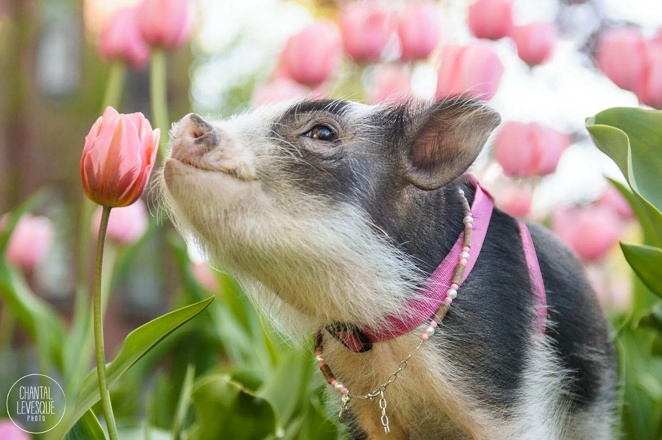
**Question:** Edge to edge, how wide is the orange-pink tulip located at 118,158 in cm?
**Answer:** 5.3

